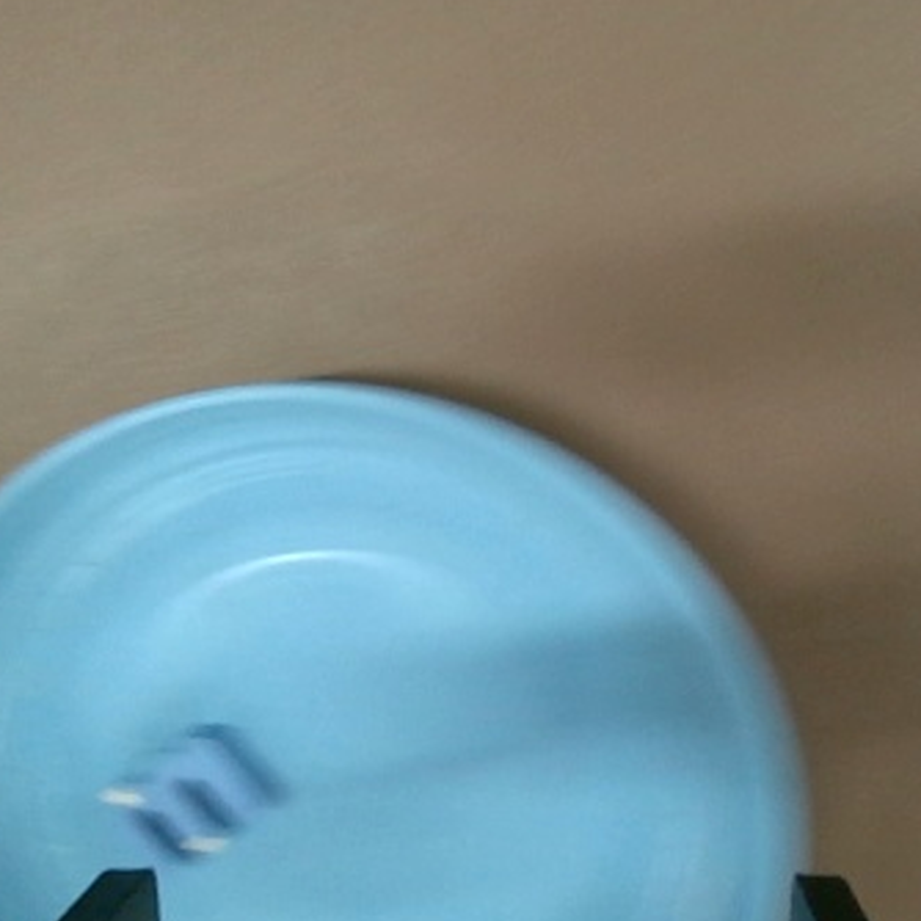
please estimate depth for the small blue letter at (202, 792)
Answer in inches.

10

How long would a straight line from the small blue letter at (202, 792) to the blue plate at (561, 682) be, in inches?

3

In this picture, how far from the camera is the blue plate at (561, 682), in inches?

9

